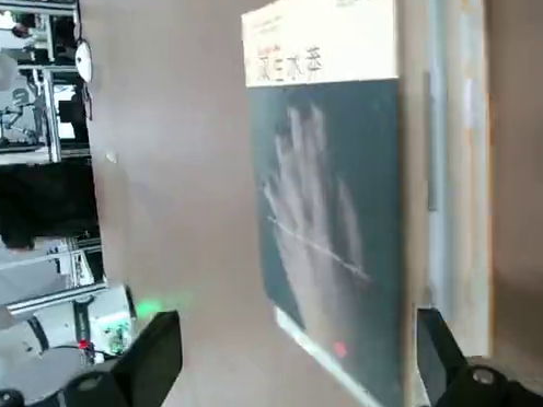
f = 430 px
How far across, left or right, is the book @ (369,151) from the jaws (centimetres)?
2.8 right
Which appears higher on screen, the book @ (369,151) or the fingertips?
the book @ (369,151)
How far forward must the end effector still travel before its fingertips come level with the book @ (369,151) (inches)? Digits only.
1.7
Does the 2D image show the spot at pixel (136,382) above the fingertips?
no
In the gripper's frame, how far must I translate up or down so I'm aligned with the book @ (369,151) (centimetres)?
5.6 up
